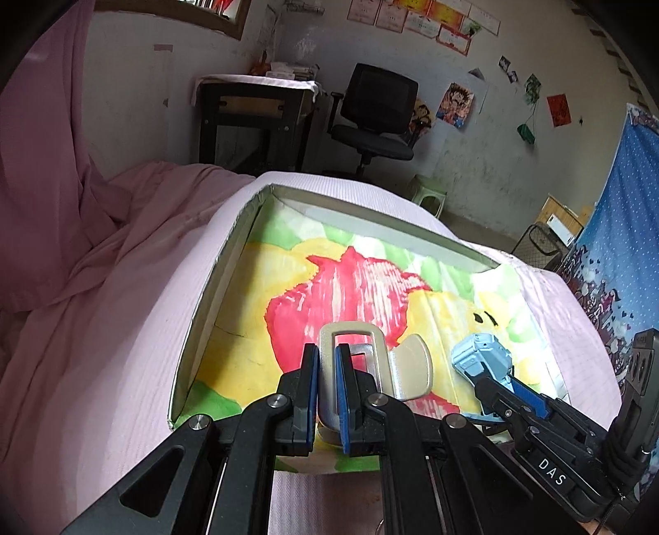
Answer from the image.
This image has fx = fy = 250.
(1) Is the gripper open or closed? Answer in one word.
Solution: Open
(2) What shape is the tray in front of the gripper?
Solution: It is rectangular with low sides.
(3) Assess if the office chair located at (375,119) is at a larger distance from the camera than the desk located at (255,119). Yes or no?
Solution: yes
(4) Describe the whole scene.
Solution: A black gripper reaches over a shallow tray with a colourful red, yellow and green lining, which sits on a pink cloth. A beige object and a light blue object are in the tray. Behind it are a black office chair, a small desk and a pale wall with papers and pictures stuck on it.
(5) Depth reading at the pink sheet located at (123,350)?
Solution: about 23 cm
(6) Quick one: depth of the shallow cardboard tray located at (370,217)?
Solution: about 29 cm
